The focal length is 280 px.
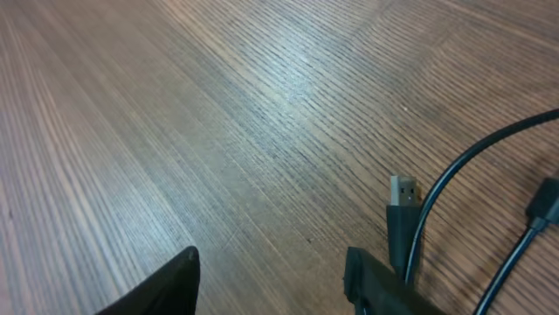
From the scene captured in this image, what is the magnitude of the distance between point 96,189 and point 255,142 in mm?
125

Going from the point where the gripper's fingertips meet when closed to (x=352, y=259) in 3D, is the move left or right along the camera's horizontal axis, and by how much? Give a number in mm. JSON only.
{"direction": "right", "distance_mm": 25}

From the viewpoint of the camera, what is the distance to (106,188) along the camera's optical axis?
0.196 m

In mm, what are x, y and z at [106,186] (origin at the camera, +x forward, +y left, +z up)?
(197, 120, -21)

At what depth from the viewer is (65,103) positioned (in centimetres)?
23.5

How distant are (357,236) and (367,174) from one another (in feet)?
0.098

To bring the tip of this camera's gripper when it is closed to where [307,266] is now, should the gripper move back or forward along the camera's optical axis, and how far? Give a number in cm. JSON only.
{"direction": "forward", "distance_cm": 4.3}

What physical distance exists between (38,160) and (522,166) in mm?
320

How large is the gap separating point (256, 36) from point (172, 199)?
11.6 cm

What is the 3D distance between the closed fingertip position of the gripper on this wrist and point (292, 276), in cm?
5.2

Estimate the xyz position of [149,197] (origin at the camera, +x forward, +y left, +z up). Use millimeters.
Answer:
(181, 82, -26)

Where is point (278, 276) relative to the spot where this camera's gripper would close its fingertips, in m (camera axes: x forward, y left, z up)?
(0.047, -0.001, -0.025)

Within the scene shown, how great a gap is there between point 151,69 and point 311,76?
0.404 feet

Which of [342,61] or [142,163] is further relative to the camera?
[142,163]

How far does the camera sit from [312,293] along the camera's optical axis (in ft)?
0.441

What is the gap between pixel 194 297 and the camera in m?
0.089

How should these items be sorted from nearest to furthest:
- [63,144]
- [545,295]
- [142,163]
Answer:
[545,295] < [142,163] < [63,144]

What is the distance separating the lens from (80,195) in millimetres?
204

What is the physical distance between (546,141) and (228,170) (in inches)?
5.88

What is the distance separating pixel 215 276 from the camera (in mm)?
153

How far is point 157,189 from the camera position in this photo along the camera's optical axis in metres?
0.180

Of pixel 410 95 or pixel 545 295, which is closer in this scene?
pixel 545 295

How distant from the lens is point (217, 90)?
18.2 cm

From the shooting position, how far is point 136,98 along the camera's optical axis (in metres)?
0.206

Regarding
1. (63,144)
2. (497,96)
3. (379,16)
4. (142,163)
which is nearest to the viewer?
(497,96)

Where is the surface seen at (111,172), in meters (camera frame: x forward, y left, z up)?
(0.198, 0.117, -0.011)

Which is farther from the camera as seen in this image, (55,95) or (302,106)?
(55,95)
